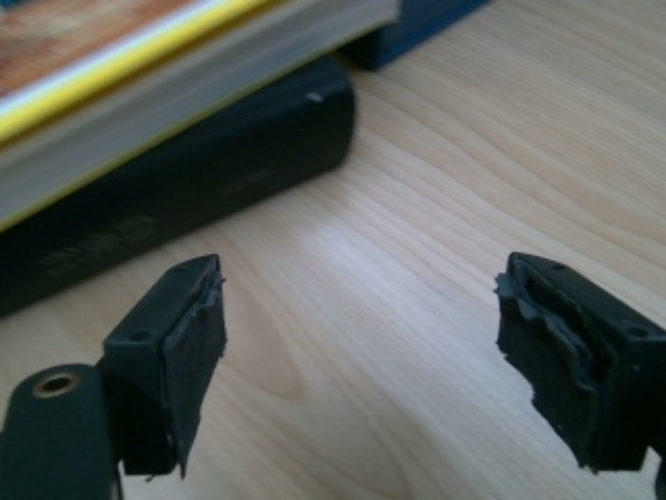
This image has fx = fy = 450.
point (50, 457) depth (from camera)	0.05 metres
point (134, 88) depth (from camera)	0.11 metres
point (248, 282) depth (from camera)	0.15 metres
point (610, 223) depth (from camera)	0.17 metres
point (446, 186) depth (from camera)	0.17 metres
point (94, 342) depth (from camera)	0.14 metres
